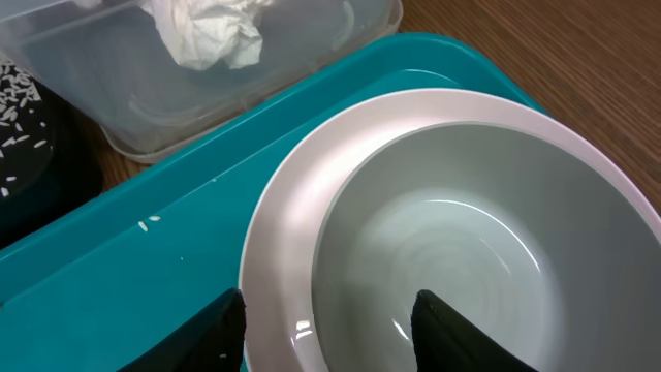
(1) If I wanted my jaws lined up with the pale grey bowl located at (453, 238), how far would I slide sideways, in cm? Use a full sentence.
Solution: The left/right displacement of the pale grey bowl located at (453, 238) relative to the tool tip is 6.1cm to the right.
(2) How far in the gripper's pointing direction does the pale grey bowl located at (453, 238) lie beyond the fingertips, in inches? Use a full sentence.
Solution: The approach depth from the fingertips to the pale grey bowl located at (453, 238) is about 2.6in.
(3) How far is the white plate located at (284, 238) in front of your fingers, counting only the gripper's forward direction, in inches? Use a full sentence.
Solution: Along where the gripper points, the separation between its tips and the white plate located at (284, 238) is 2.4in.
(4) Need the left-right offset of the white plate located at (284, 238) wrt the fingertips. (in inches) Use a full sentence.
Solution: Measured sideways from the fingers, the position of the white plate located at (284, 238) is 0.8in to the left.
